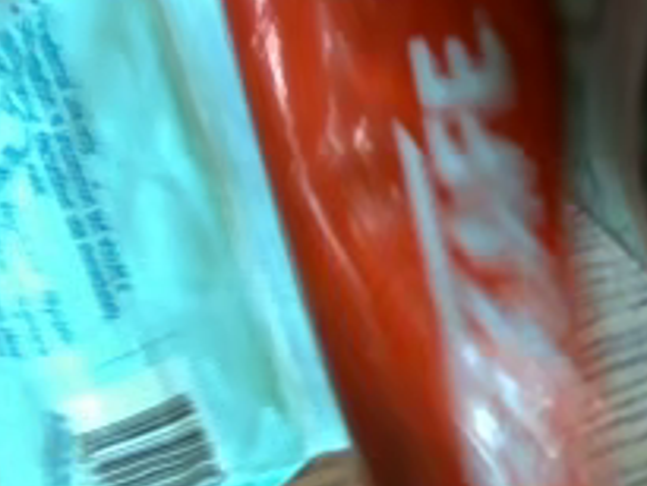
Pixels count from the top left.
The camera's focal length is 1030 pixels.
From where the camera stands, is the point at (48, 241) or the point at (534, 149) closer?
the point at (534, 149)
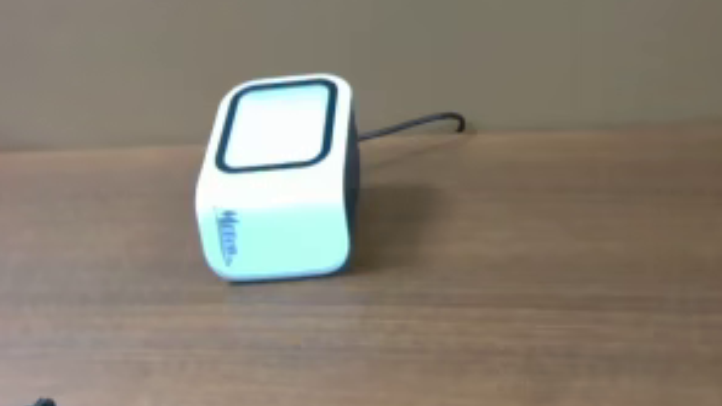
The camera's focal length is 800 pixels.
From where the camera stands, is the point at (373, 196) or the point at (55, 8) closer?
the point at (373, 196)
